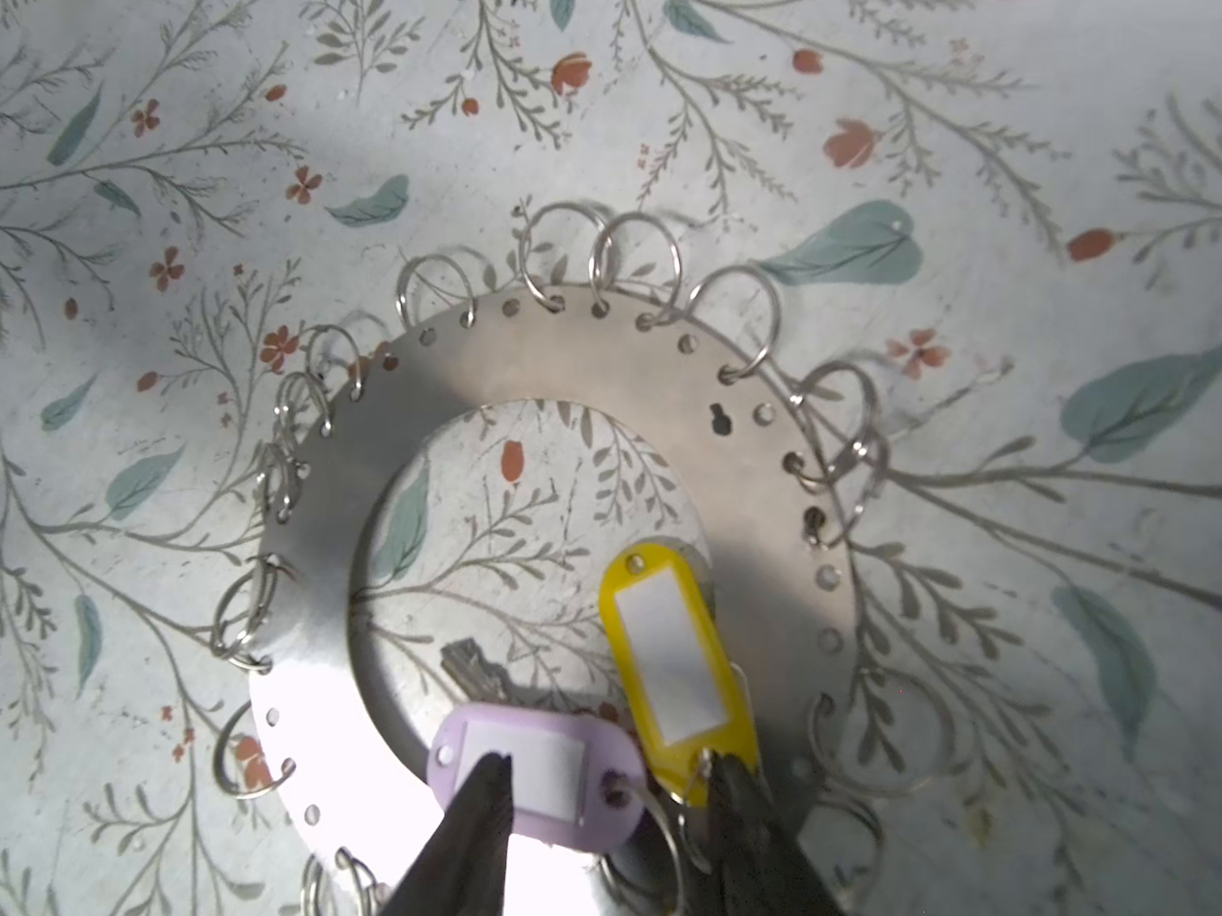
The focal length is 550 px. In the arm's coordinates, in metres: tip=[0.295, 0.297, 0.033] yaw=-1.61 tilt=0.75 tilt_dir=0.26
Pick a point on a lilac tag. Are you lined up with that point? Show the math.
Lilac tag: at (560, 785)
Going straight down, the gripper lands at: (624, 760)
Error right in the picture ≈ -0.012 m
Error up in the picture ≈ -0.004 m
Picture right, in the arm's axes = (cos(yaw), sin(yaw)) = (cos(-1.61), sin(-1.61)) = (-0.039, -0.999)
Picture up, in the arm's axes = (-sin(yaw), cos(yaw)) = (0.999, -0.039)
Move = error right * picture right + error up * picture up = -0.012 * (-0.039, -0.999) + (-0.004) * (0.999, -0.039) = (-0.004, 0.012) m
New position = tip + move = (0.295, 0.297) + (-0.004, 0.012) = (0.291, 0.309) m
Distance to move = sqrt((-0.004)^2 + 0.012^2) = 0.013 m
Lined up (within 0.02 m)? 0.013 < 0.02, so yes
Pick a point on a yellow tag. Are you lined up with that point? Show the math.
Yellow tag: at (669, 656)
Going straight down, the gripper lands at: (624, 760)
Error right in the picture ≈ 0.010 m
Error up in the picture ≈ 0.019 m
Picture right, in the arm's axes = (cos(yaw), sin(yaw)) = (cos(-1.61), sin(-1.61)) = (-0.039, -0.999)
Picture up, in the arm's axes = (-sin(yaw), cos(yaw)) = (0.999, -0.039)
Move = error right * picture right + error up * picture up = 0.010 * (-0.039, -0.999) + 0.019 * (0.999, -0.039) = (0.019, -0.011) m
New position = tip + move = (0.295, 0.297) + (0.019, -0.011) = (0.314, 0.286) m
Distance to move = sqrt(0.019^2 + (-0.011)^2) = 0.022 m
Lined up (within 0.02 m)? 0.022 >= 0.02, so no
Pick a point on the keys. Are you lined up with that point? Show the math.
Keys: at (471, 665)
Going straight down, the gripper lands at: (624, 760)
Error right in the picture ≈ -0.038 m
Error up in the picture ≈ 0.017 m
Picture right, in the arm's axes = (cos(yaw), sin(yaw)) = (cos(-1.61), sin(-1.61)) = (-0.039, -0.999)
Picture up, in the arm's axes = (-sin(yaw), cos(yaw)) = (0.999, -0.039)
Move = error right * picture right + error up * picture up = -0.038 * (-0.039, -0.999) + 0.017 * (0.999, -0.039) = (0.018, 0.037) m
New position = tip + move = (0.295, 0.297) + (0.018, 0.037) = (0.313, 0.334) m
Distance to move = sqrt(0.018^2 + 0.037^2) = 0.041 m
Lined up (within 0.02 m)? 0.041 >= 0.02, so no
